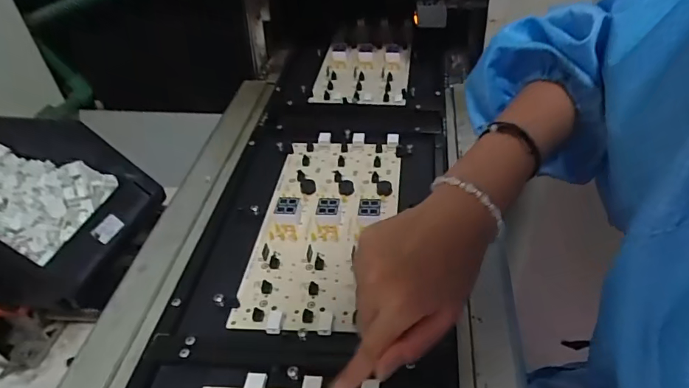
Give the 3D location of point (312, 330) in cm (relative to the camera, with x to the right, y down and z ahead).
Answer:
(-2.5, 10.9, 37.1)

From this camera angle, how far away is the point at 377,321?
11.10 inches

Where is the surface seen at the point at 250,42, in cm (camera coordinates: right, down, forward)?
(-13.9, -22.8, 72.7)

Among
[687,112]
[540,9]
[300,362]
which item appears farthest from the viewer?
[540,9]

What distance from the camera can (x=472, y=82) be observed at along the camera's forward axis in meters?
0.387

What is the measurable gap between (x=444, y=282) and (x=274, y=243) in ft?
0.690

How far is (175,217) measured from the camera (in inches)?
18.52

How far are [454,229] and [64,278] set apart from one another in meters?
0.349

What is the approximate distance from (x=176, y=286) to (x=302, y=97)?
0.336 meters

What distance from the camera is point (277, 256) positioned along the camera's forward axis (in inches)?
17.12

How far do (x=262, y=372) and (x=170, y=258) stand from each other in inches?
6.36

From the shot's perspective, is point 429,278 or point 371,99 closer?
point 429,278

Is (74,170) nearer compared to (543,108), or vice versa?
(543,108)

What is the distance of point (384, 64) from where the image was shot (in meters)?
0.703

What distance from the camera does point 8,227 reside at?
462 millimetres

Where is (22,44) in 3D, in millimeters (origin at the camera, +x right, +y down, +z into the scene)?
(-489, -227, 777)

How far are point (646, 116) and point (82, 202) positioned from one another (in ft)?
1.627

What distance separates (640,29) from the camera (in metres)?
0.291

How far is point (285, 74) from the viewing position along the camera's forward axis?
0.731 meters

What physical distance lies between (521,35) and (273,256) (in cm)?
28.5

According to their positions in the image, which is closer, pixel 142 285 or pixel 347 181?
pixel 142 285

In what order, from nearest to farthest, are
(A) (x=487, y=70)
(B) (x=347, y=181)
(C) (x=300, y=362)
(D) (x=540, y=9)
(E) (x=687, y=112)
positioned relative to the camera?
(E) (x=687, y=112) < (C) (x=300, y=362) < (A) (x=487, y=70) < (B) (x=347, y=181) < (D) (x=540, y=9)

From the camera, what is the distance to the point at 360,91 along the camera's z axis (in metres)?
0.653
